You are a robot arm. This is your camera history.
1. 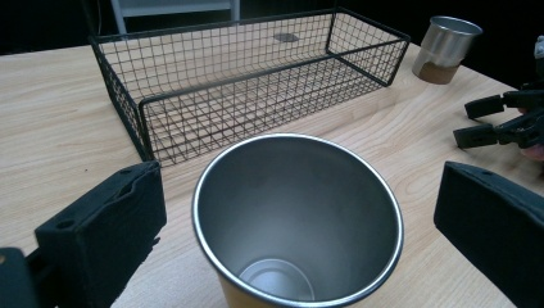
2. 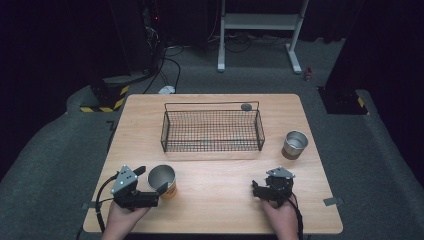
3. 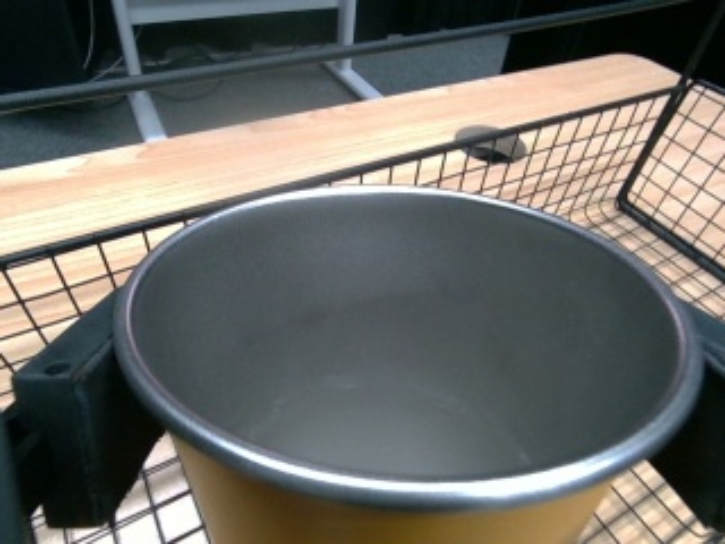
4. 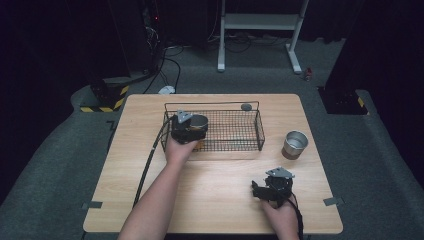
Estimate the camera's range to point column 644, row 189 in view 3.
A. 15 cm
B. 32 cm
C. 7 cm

B

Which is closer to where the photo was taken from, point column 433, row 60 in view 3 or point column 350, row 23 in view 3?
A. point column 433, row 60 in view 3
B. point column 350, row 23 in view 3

B

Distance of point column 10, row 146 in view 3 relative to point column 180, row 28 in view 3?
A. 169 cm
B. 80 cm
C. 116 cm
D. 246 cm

B

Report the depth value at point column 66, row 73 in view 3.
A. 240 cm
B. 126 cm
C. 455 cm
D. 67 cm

B

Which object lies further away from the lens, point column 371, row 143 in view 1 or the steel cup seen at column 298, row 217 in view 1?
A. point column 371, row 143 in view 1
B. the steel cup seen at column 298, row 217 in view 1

A

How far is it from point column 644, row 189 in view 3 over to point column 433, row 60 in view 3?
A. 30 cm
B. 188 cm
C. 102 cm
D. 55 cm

B

